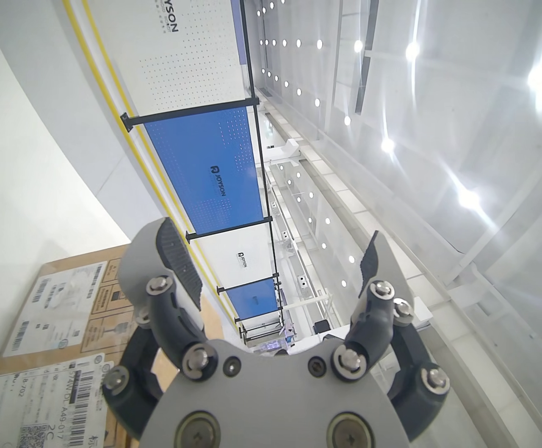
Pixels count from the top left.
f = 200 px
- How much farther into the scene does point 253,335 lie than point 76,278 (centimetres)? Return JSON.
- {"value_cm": 522}
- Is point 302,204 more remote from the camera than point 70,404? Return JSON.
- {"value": true}
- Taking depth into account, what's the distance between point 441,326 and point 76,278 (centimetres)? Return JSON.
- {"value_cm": 827}
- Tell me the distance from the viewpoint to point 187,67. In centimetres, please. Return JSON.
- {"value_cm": 156}
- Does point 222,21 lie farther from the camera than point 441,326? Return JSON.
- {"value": false}
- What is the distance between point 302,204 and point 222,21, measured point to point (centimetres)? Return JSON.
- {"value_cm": 975}
